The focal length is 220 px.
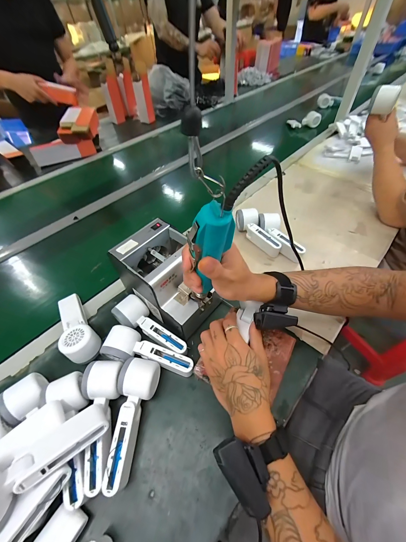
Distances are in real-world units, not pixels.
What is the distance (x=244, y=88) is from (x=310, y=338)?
1987 mm

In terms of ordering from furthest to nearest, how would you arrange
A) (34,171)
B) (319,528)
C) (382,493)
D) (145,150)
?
(145,150) > (34,171) > (382,493) > (319,528)

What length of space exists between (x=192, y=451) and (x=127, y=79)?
61.99 inches

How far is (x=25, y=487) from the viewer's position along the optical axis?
247mm

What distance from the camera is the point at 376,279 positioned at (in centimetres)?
34.8

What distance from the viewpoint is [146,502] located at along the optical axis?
30.0 cm

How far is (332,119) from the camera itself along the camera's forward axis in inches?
53.50

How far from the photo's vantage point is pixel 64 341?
38.6 cm

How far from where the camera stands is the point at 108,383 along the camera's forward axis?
0.357 m

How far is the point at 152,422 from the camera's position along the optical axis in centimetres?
35.5

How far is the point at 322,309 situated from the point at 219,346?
0.610ft

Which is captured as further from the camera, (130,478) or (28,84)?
(28,84)

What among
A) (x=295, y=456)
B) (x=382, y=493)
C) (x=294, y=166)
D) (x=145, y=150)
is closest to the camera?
(x=382, y=493)

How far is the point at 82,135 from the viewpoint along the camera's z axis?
2.963 feet

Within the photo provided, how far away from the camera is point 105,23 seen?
26.1 cm

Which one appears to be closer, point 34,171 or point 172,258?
point 172,258

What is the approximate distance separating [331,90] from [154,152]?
153.8 cm

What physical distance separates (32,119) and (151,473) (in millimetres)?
1554

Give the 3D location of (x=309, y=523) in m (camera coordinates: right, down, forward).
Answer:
(0.114, 0.269, 0.233)

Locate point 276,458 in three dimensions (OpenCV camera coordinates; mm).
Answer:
(87, 222, 259)

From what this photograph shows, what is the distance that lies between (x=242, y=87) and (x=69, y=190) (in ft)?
5.000

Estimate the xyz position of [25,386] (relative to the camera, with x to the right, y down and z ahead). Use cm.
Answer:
(-28.2, 18.4, 34.7)

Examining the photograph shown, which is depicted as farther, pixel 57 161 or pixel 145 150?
pixel 145 150
